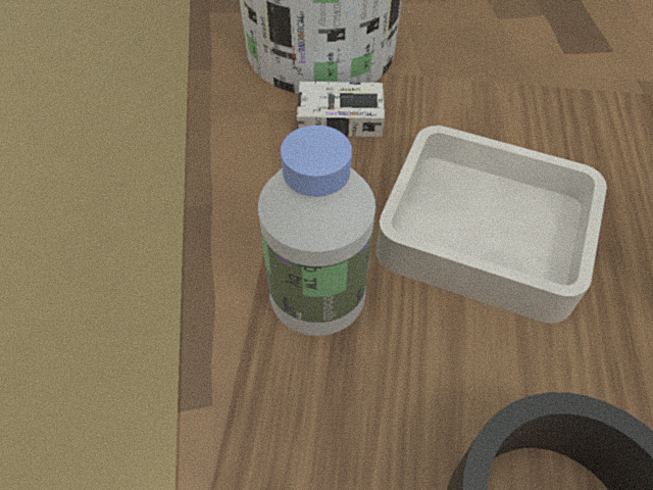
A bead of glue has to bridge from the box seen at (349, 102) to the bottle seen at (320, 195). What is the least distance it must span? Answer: roughly 102 millimetres
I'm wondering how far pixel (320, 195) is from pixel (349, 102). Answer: roughly 182 millimetres
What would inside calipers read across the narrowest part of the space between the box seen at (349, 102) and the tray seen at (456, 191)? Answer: roughly 32 millimetres
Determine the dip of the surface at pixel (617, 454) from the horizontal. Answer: roughly 90 deg
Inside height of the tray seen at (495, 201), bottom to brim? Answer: roughly 23 millimetres
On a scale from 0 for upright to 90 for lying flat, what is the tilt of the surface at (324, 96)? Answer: roughly 90 deg
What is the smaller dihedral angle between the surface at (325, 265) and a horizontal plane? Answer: roughly 89 deg
